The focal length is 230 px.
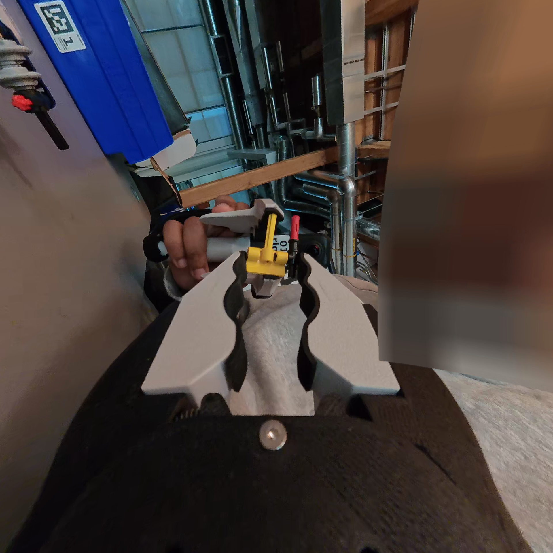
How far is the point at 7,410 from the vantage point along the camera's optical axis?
0.254 ft

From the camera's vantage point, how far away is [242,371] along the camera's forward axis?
0.239 ft

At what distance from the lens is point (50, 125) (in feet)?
0.36

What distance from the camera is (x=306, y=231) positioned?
13.968 ft

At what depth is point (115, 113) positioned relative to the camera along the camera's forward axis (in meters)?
0.33

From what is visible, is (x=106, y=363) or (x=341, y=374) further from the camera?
(x=106, y=363)

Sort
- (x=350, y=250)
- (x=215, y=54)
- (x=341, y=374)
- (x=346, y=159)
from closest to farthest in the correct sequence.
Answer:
1. (x=341, y=374)
2. (x=346, y=159)
3. (x=350, y=250)
4. (x=215, y=54)

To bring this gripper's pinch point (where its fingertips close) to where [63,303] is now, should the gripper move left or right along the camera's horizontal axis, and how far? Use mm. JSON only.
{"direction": "left", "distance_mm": 115}

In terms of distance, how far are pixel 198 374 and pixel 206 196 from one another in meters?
2.94

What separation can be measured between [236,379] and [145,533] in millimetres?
39

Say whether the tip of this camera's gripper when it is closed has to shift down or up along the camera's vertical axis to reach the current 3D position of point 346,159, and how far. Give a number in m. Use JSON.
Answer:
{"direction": "up", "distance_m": 1.362}

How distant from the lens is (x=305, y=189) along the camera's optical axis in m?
3.37

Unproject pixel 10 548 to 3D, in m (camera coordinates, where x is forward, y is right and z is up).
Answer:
(0.039, -0.045, -0.046)

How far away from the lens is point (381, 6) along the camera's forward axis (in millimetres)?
2125

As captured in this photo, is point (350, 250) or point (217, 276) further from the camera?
point (350, 250)

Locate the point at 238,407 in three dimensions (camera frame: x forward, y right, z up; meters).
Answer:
(0.207, -0.034, -0.117)

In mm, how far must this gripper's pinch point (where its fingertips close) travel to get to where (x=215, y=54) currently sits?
6852

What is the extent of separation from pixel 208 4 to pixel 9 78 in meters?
6.81

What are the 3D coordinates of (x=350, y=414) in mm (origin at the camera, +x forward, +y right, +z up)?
(67, 21, -40)

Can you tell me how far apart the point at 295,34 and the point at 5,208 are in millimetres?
4736

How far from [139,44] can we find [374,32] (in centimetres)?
353.5

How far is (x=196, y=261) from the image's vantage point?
0.780ft

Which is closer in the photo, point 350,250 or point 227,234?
point 227,234

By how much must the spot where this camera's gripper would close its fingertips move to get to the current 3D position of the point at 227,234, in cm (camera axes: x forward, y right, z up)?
(10.4, -5.4, 3.2)

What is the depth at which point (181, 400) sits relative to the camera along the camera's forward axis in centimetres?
6.0

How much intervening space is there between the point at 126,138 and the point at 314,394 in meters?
0.43

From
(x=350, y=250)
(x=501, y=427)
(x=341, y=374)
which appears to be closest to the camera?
(x=341, y=374)
